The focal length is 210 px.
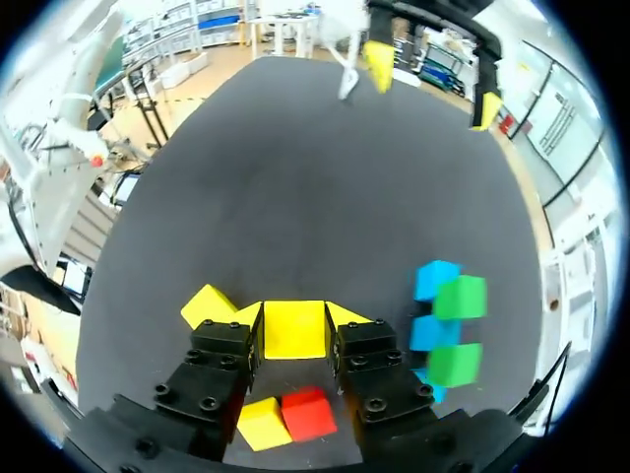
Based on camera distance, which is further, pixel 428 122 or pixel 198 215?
pixel 428 122

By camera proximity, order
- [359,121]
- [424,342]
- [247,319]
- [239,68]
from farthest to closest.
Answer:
[239,68] > [359,121] > [424,342] > [247,319]

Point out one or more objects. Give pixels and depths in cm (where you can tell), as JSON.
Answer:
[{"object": "yellow cube", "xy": [293, 332], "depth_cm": 10.8}, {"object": "red cube", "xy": [307, 415]}]

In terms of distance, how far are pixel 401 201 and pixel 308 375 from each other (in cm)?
18.4

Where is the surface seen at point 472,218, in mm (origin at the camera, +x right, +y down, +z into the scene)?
(212, -14, 196)

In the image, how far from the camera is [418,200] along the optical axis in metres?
0.20

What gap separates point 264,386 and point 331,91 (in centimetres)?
41.1

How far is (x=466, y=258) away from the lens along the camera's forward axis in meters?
0.17

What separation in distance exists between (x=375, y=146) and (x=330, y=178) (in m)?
0.09

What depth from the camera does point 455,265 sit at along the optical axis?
141 mm

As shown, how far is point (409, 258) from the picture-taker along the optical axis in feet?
0.56

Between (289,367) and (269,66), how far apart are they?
527mm

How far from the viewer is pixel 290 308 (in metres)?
0.12

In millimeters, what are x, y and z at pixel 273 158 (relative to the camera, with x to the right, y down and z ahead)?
(-32, -78, 217)

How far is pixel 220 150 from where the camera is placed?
0.729 feet

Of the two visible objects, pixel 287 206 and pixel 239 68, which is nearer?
pixel 287 206

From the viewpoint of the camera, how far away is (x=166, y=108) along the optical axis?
1.67 metres

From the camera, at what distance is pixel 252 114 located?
257 mm
